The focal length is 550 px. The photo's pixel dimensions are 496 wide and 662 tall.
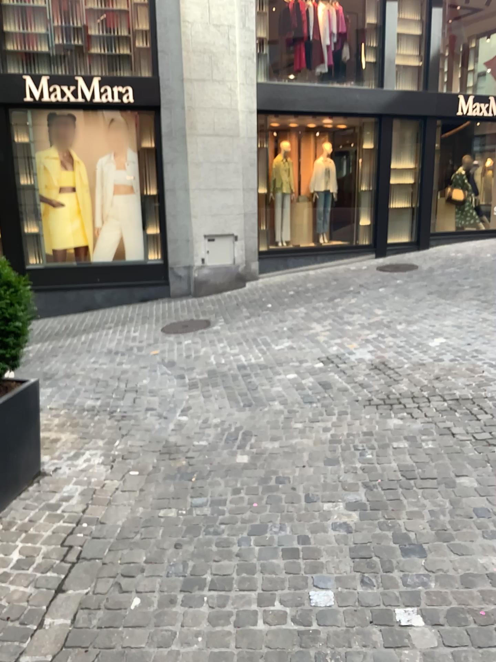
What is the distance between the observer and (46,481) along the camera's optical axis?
323cm

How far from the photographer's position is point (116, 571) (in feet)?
7.96

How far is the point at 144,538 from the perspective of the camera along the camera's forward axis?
267 centimetres

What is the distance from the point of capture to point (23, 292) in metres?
3.01

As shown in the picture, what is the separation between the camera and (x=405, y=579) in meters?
2.19

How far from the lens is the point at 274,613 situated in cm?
208

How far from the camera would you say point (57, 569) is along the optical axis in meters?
2.45

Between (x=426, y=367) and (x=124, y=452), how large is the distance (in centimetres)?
275

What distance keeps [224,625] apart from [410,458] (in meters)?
1.65

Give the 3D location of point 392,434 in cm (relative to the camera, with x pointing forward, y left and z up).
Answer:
(363, -96, -73)

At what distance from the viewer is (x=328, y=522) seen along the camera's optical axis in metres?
2.66

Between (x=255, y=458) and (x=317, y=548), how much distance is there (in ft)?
3.51

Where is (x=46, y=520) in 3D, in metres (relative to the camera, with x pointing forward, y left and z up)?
(2.83, 1.03, -1.00)

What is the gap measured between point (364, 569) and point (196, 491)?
1.12m

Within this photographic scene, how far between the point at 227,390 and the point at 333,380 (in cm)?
94

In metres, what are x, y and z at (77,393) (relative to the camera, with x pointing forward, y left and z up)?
(4.84, 1.49, -0.61)

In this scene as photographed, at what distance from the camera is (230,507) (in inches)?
114
